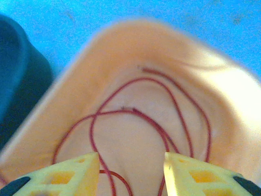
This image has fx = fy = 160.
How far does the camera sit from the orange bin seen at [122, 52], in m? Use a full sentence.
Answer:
Relative to the camera, the orange bin seen at [122, 52] sits at a depth of 0.169 m.
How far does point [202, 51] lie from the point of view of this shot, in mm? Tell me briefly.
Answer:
Measured from the camera, point [202, 51] is 132 mm away.
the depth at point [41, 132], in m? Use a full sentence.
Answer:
Relative to the camera, point [41, 132] sits at a depth of 0.137 m.
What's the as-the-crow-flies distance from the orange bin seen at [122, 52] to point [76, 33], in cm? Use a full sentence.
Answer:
The real-world distance between the orange bin seen at [122, 52] and point [76, 33] is approximately 8.8 cm.
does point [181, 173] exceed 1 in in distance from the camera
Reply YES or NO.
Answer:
YES
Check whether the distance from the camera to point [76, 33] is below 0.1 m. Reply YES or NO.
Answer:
NO
